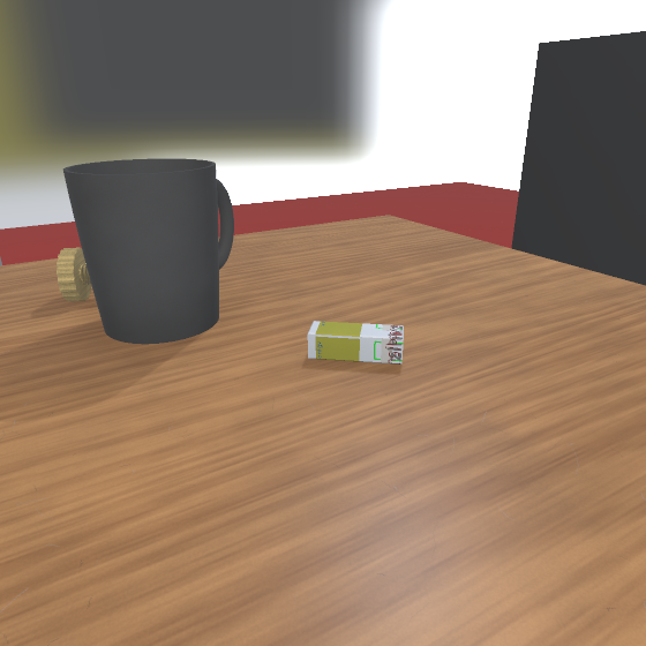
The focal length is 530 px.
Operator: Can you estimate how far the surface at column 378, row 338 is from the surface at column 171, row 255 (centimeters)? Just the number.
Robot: 12
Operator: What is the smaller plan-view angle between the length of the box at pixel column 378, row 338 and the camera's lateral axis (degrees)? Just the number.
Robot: 9
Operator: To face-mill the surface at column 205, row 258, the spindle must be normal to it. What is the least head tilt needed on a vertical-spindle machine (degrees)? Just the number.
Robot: 86
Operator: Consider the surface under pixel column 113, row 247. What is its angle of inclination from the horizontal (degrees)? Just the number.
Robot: 87
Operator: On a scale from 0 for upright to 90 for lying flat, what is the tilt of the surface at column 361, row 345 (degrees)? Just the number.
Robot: 0
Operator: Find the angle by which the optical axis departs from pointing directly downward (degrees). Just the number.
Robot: 67
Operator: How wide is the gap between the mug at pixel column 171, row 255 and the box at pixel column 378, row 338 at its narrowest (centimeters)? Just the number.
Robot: 7
